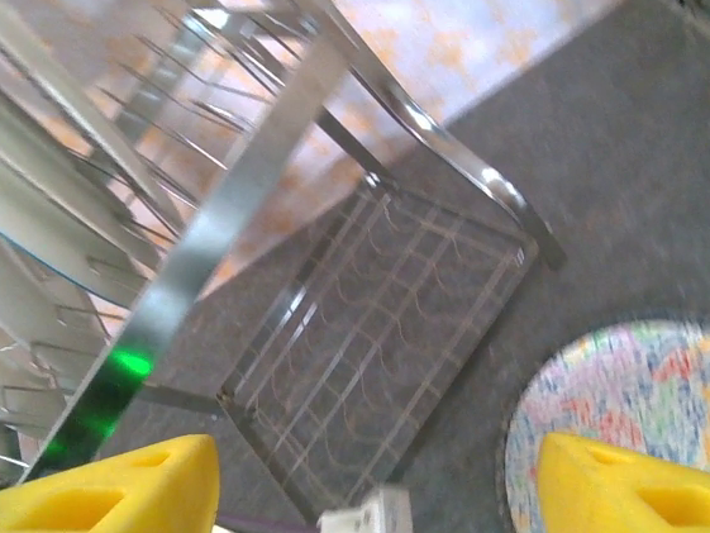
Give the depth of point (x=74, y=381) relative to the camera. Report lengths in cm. Approximately 29.6 cm.
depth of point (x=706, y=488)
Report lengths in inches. The camera is 2.6 in from point (x=706, y=488).
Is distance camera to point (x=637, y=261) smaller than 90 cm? Yes
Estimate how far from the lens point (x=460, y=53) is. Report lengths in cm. It's 62.9 cm away.
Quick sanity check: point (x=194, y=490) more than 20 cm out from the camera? No
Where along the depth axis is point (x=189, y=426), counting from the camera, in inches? 30.7 in.
